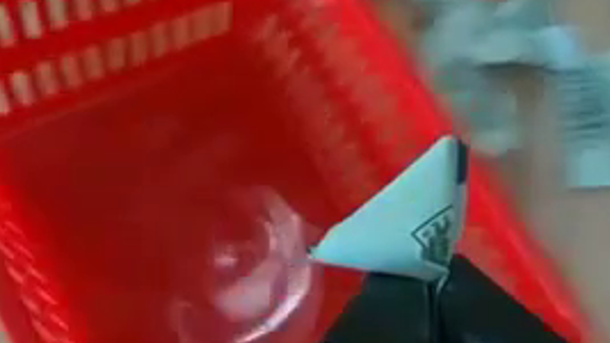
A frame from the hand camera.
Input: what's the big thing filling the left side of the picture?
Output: a plastic basket with slotted sides
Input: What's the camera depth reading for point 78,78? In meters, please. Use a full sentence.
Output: Point 78,78 has a depth from the camera of 0.22 metres.
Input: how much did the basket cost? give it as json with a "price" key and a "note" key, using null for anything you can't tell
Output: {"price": null, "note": "can't tell the price from the photo"}
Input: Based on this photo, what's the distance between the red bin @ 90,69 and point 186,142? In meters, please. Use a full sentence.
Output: Measured point to point, the red bin @ 90,69 and point 186,142 are 0.03 metres apart.
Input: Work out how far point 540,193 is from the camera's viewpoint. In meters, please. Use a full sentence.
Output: The camera sees point 540,193 at a depth of 0.25 metres.
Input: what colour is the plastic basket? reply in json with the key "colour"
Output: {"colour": "red"}
